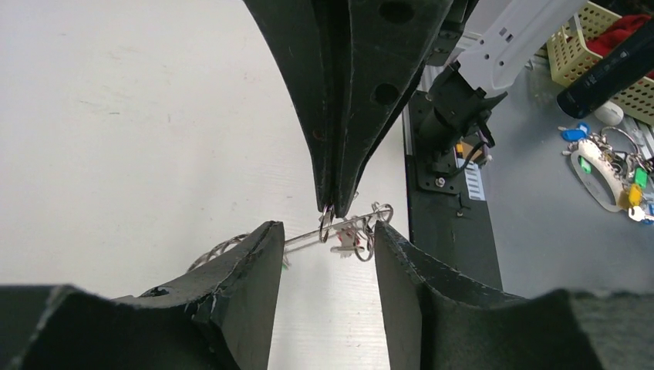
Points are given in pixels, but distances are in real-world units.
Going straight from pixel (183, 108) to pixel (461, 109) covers 0.381 meters.
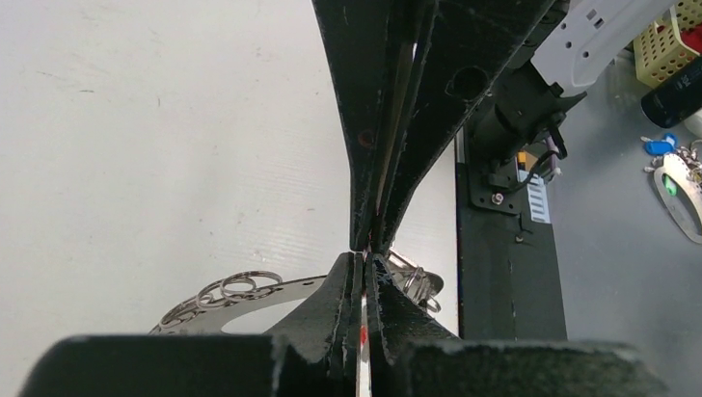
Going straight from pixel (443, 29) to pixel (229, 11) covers 0.516 meters.
